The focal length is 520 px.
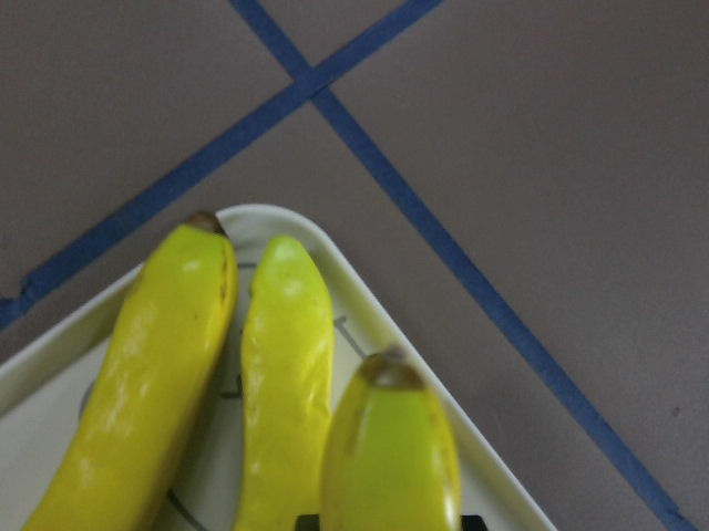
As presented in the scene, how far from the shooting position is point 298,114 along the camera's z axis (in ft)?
0.696

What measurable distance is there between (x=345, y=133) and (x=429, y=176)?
0.130 ft

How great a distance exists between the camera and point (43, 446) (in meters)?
0.176

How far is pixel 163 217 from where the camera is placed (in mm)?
197

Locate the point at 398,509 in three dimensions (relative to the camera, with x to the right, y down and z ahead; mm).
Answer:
(9, 51, 109)

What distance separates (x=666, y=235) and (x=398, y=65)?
14.2 cm

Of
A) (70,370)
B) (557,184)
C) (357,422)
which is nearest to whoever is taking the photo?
(357,422)

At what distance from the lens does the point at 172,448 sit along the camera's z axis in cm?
15.4

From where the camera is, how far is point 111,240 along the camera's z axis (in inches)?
7.56

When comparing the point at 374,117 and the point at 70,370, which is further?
the point at 374,117

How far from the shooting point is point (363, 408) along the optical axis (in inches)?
4.72

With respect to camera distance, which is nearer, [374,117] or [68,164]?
[68,164]

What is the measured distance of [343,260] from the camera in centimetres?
19.7

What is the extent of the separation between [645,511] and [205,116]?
24.0 cm

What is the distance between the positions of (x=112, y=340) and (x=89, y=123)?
0.093 m

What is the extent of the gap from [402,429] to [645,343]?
0.509 feet

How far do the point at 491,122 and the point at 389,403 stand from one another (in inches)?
6.01

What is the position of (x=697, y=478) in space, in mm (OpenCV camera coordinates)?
(144, 89, 215)

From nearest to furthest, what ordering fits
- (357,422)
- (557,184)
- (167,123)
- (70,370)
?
(357,422) → (70,370) → (167,123) → (557,184)

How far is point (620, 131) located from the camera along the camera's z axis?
0.775 feet

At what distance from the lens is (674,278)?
22.9 cm

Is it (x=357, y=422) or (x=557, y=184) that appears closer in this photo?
(x=357, y=422)

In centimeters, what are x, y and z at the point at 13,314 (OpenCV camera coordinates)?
(-12.1, 1.6, 18.2)
